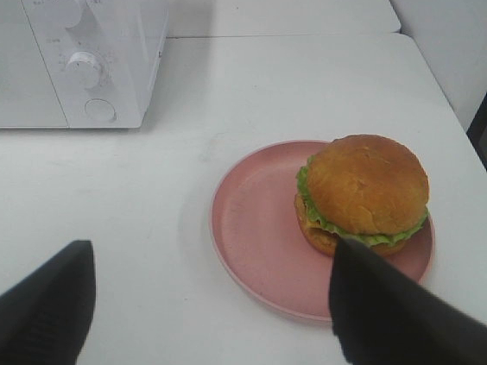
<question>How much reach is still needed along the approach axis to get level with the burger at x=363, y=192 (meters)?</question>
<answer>~0.211 meters.</answer>
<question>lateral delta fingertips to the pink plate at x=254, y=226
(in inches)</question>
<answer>Right 2.0 inches.</answer>
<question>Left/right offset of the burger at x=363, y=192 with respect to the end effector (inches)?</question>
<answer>Right 5.0 inches.</answer>
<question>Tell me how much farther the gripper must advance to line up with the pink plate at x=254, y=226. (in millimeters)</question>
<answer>~282 millimeters.</answer>
